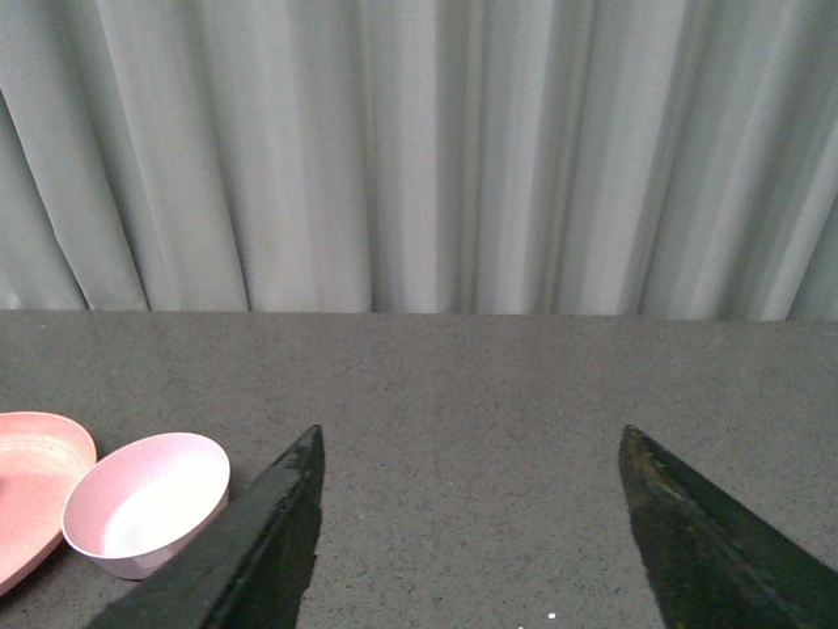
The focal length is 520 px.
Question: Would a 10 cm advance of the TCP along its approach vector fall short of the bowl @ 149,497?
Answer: yes

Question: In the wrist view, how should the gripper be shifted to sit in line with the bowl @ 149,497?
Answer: You'd go 24.0 cm left and 28.3 cm down.

